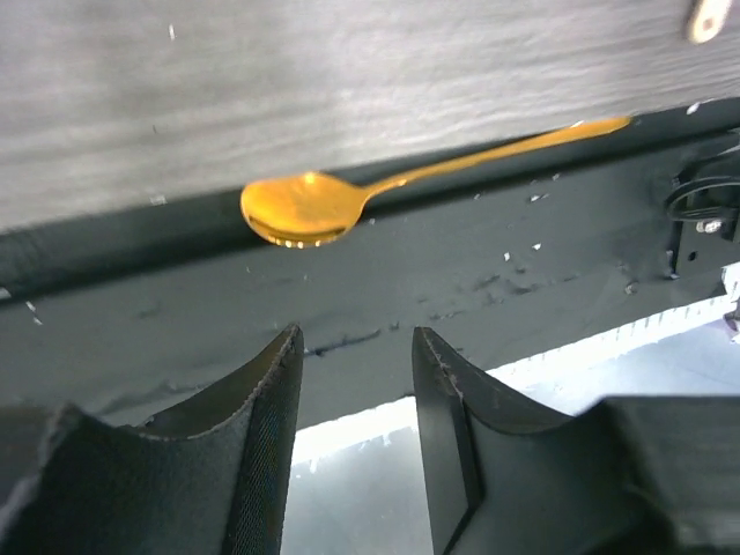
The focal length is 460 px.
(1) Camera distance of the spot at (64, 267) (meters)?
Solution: 0.189 meters
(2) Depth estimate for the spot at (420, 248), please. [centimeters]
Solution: 22.1 centimeters
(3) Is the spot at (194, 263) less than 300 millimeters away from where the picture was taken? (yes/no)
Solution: yes
